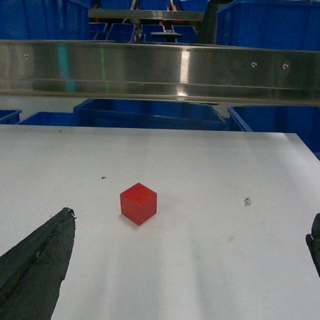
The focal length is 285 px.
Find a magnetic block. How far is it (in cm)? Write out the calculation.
Position in the image: (139, 203)
Endpoints: (123, 214), (154, 191)
Size in the image = √((154 − 123)² + (214 − 191)²) = 39 px
Actual size ≈ 5.3 cm
Depth = focal length × actual size / size in the image = 285 × 5.3 / 39 = 38.7 cm
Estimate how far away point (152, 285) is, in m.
0.296
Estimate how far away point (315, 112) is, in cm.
105.1
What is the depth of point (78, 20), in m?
1.125
